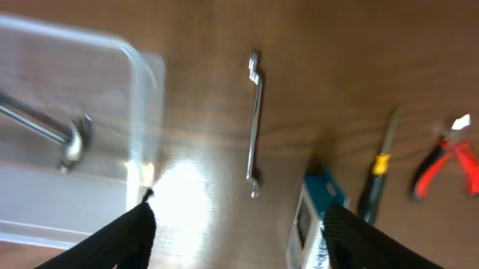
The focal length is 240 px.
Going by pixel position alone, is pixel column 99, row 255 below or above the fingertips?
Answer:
Below
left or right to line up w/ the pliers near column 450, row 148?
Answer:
right
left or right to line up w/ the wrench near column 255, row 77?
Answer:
right
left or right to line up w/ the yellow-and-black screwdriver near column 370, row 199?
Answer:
right
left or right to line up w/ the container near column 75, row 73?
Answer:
left
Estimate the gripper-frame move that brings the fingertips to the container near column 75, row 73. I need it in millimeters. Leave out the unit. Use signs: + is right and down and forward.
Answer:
(-181, -21, 199)
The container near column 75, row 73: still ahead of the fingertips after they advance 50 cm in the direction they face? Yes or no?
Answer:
No
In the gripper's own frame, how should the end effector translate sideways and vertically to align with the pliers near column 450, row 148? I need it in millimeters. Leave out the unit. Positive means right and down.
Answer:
(244, 59)
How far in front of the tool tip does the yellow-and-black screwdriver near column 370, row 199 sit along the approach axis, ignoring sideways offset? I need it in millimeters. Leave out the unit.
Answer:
161
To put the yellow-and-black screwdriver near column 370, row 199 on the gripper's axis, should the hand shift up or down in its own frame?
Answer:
down
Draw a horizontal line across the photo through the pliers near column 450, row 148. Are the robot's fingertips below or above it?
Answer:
Below
